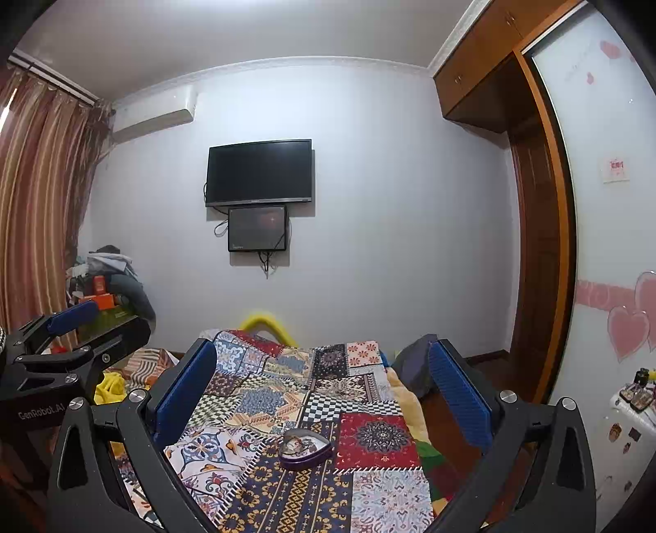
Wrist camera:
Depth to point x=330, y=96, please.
158 centimeters
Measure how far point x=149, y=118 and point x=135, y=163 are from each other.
40 centimeters
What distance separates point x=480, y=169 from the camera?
164 centimeters
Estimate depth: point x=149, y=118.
142 centimeters
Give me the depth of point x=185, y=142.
158 centimeters
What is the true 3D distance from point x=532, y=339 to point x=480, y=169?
143 centimeters
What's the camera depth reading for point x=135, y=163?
158 centimeters
